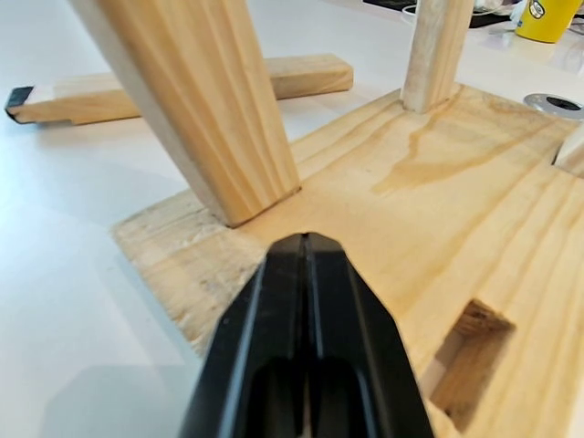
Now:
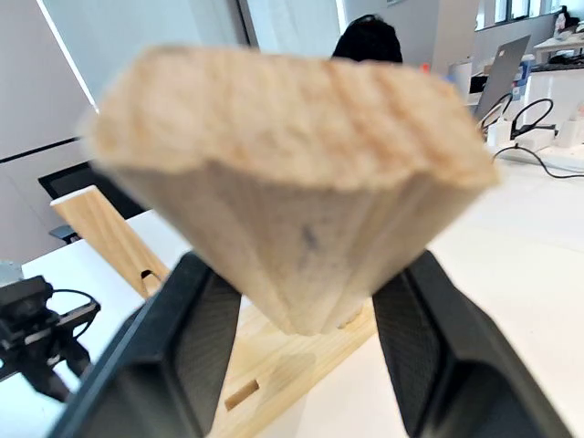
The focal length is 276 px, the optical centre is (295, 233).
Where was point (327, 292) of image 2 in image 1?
moved
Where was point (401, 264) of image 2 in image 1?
moved
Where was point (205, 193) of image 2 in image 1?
moved
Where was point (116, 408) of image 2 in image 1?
on the gripper
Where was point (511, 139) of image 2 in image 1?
out of view
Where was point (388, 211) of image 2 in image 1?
moved
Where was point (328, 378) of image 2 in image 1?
out of view
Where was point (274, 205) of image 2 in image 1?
moved
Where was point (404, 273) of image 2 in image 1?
on the gripper
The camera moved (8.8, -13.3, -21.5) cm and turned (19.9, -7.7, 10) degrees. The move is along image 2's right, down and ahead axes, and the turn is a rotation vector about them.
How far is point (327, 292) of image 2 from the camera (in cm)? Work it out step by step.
Match in image 1: it moved, so can't triangulate
Depth by eye ≈ 7.5 cm
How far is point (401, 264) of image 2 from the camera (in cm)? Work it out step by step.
Match in image 1: it moved, so can't triangulate
Depth by eye ≈ 6.6 cm
